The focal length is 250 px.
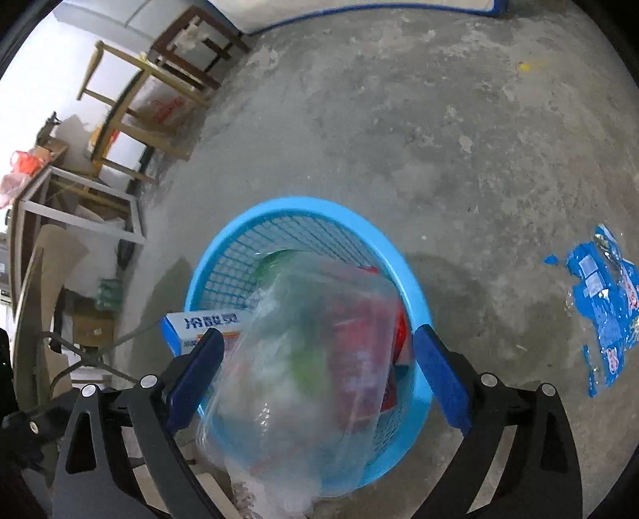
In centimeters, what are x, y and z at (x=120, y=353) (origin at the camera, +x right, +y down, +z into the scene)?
(-110.7, 50.7, 99.0)

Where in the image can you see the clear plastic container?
[303,367]

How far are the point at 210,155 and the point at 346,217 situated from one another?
30.25 inches

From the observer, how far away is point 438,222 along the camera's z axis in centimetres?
31.3

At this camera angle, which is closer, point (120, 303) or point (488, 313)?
point (488, 313)

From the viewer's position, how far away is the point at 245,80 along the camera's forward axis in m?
0.752

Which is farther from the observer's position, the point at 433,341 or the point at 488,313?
the point at 488,313

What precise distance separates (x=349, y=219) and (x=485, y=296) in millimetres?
240

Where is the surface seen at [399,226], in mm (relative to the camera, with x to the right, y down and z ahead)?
(122, -54, 344)

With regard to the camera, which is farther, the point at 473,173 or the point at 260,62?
the point at 260,62

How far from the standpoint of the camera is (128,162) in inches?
46.67

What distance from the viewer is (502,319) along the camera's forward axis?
24.2cm

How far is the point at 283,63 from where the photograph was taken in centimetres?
63.7

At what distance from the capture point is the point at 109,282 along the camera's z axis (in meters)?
1.074

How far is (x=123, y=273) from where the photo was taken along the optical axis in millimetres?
1112

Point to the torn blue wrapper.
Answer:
(602, 307)

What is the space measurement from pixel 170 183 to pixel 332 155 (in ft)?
2.651

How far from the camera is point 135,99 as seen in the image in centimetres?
79.4

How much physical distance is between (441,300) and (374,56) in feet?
1.904
